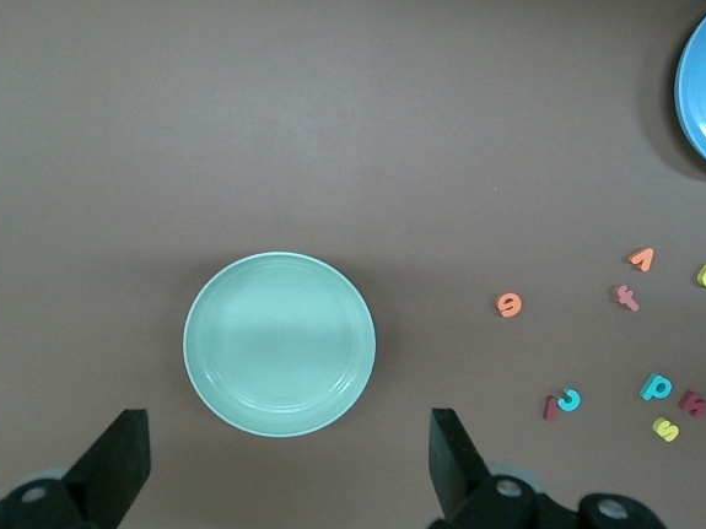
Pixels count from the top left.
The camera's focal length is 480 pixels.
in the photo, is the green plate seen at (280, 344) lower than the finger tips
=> No.
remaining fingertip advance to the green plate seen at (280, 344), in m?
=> It's 0.344 m.
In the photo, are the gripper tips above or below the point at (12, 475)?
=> In the photo, the gripper tips are above the point at (12, 475).
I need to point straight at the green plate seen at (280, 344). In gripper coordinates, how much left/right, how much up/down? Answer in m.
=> It's 0.034 m to the left and 0.081 m down in the gripper's frame.
